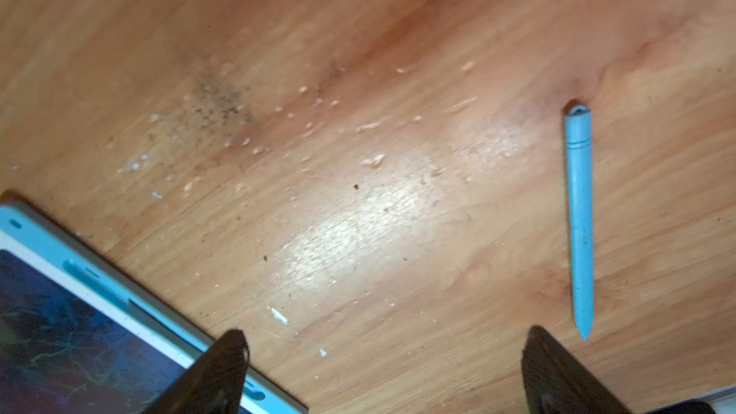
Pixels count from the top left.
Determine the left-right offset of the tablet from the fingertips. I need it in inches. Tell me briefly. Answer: Maybe 7.1 inches left.
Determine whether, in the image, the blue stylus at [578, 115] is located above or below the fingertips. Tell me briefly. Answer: In the image, the blue stylus at [578, 115] is above the fingertips.
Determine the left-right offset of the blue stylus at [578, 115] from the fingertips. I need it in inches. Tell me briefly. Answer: Maybe 2.7 inches right.
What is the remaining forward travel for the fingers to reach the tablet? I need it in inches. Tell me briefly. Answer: That'd be 2.0 inches.
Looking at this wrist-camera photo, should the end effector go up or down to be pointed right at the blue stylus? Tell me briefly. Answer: That's a move up.
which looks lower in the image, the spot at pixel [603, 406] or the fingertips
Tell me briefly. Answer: The spot at pixel [603, 406] is lower in the image.
